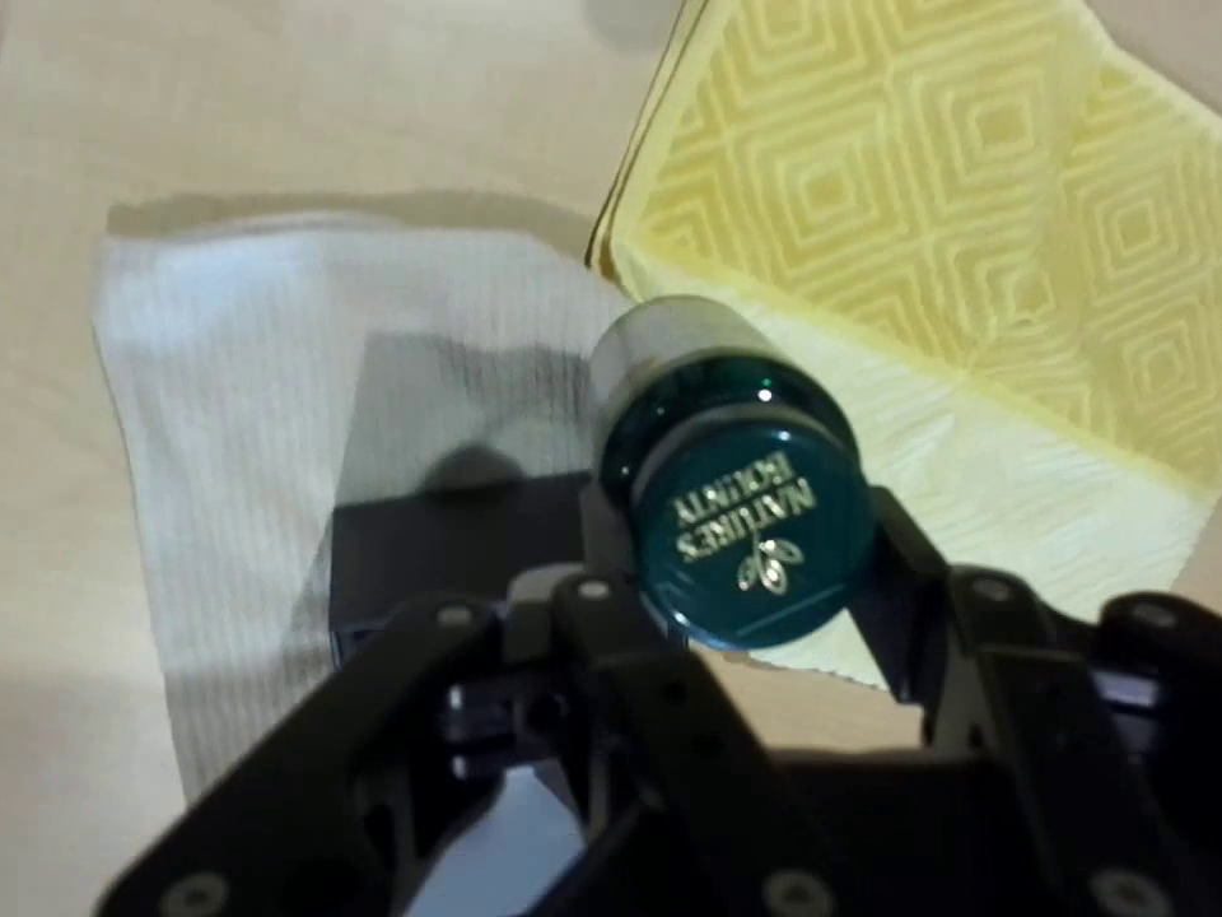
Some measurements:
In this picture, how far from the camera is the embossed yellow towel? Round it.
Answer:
17 inches
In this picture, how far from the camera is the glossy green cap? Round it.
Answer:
6 inches
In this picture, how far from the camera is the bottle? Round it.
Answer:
6 inches
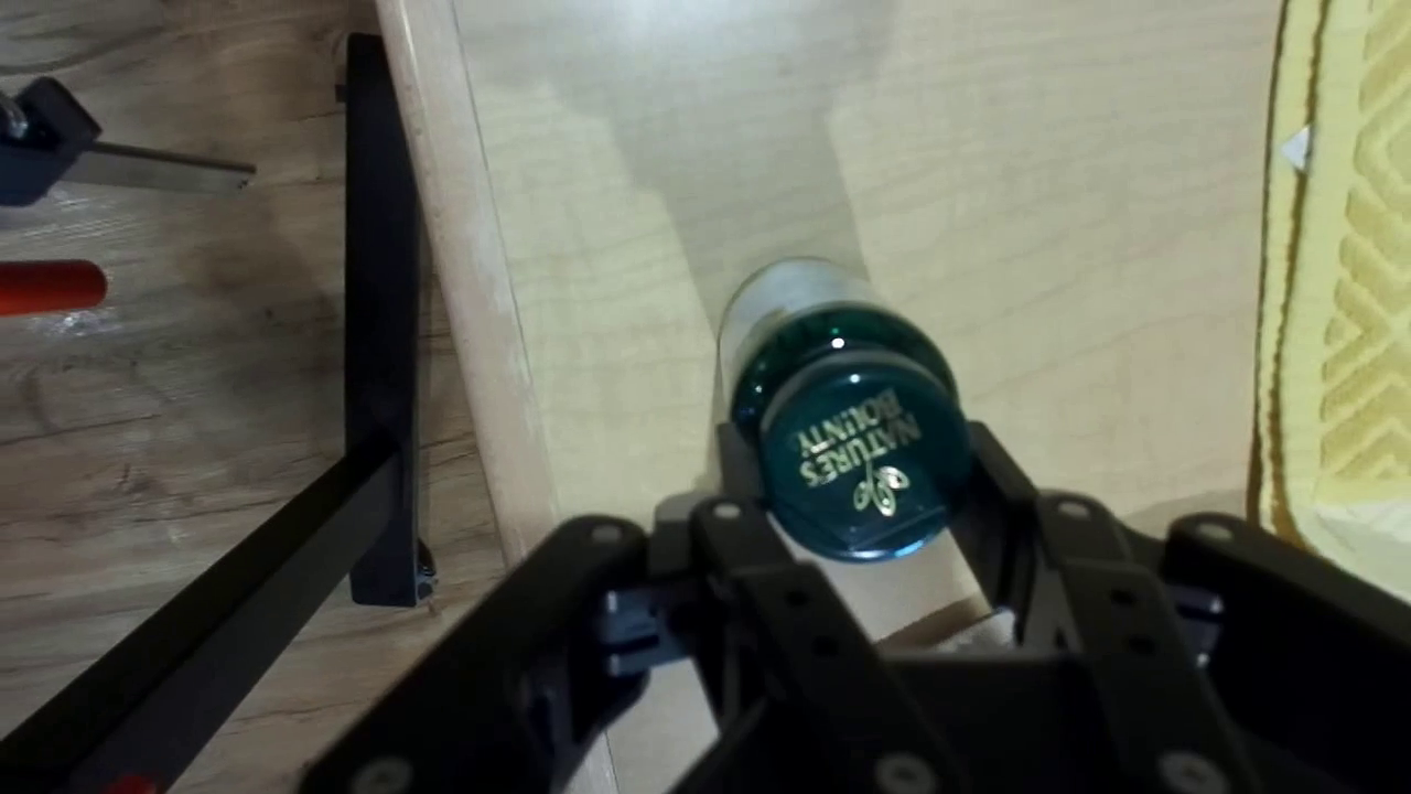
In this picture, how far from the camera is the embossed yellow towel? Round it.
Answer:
10 inches
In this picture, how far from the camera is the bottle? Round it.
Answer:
6 inches
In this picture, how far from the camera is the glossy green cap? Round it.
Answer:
6 inches
